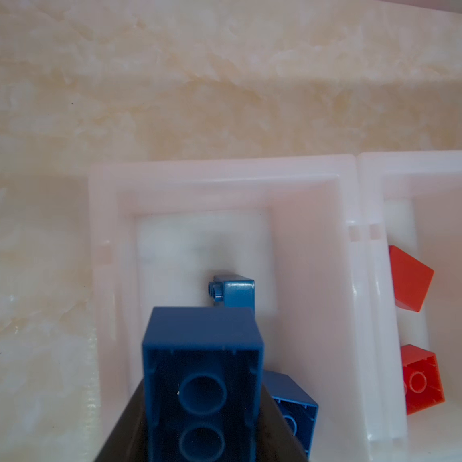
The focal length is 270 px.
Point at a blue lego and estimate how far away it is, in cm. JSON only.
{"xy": [231, 288], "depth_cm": 15.8}
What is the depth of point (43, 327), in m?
0.175
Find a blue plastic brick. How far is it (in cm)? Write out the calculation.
Position in the image: (183, 426)
Opposite edges: (145, 394), (259, 394)
Apparent span = 259 - 145 = 114 px
Real span: about 3.0 cm
Depth = focal length * real span / apparent span = 270 * 3.0 / 114 = 7.1 cm
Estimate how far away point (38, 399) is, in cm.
17.1
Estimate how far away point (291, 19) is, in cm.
21.4
